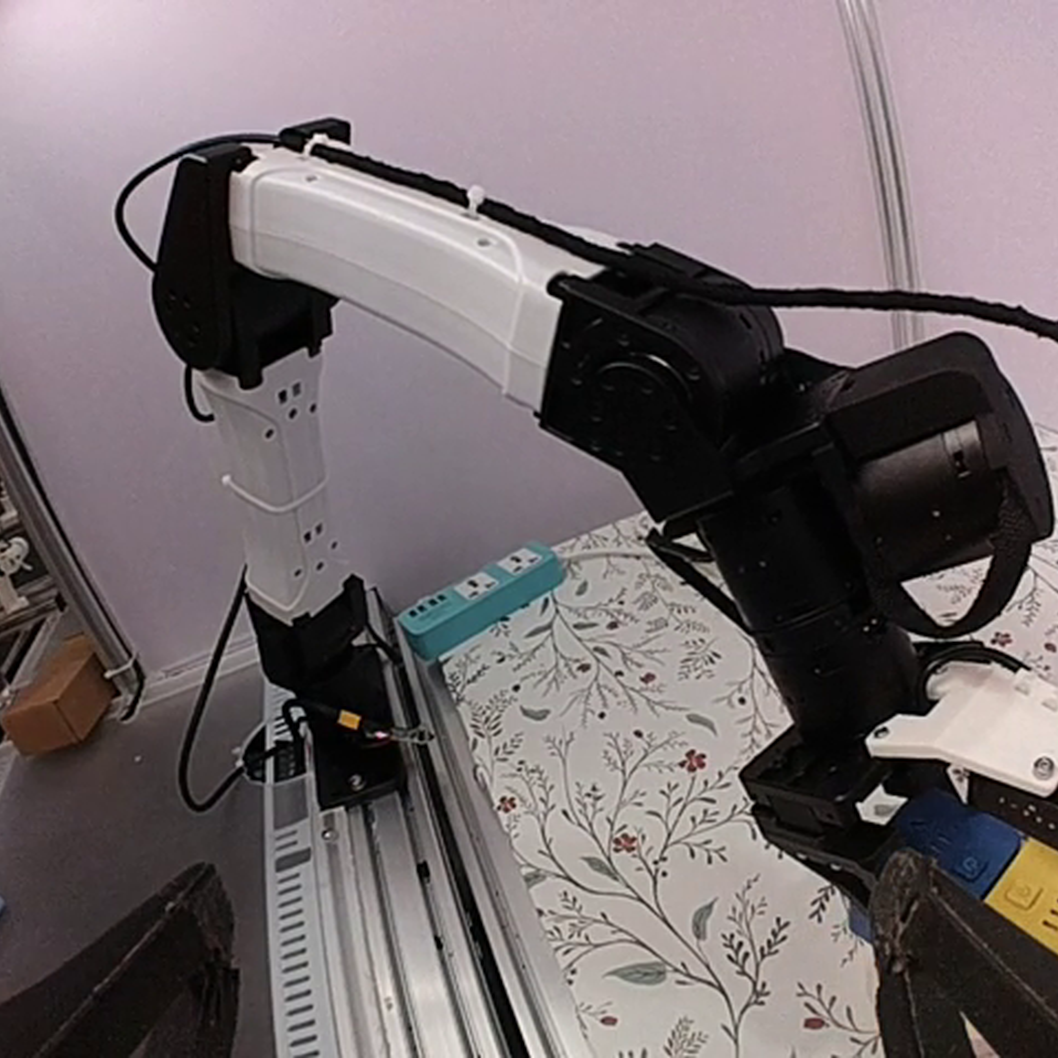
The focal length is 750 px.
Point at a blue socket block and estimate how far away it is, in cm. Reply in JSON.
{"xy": [439, 622], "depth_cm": 66.3}
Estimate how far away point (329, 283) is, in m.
0.299
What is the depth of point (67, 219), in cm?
55.9
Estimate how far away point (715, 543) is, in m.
0.258
